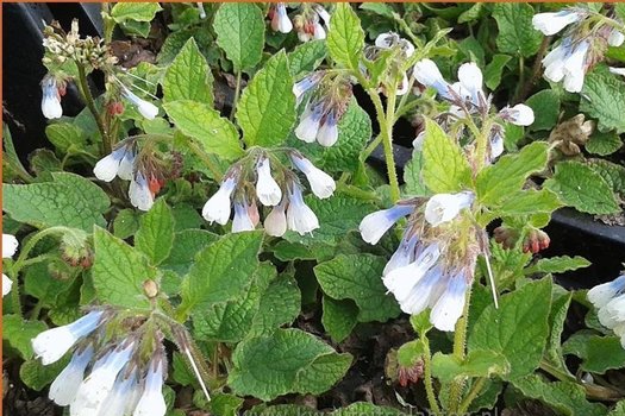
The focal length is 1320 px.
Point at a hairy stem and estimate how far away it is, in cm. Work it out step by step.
Pixel: (387, 136)
Edges: (374, 89), (395, 202)
Apparent size = √((395 − 374)² + (202 − 89)²) = 115 px
Actual size ≈ 3.5 cm
Distance = focal length × actual size ÷ apparent size = 1320 × 3.5 ÷ 115 = 40.2 cm
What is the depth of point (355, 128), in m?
0.428
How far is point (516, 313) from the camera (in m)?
0.365
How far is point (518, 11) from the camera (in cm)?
51.3
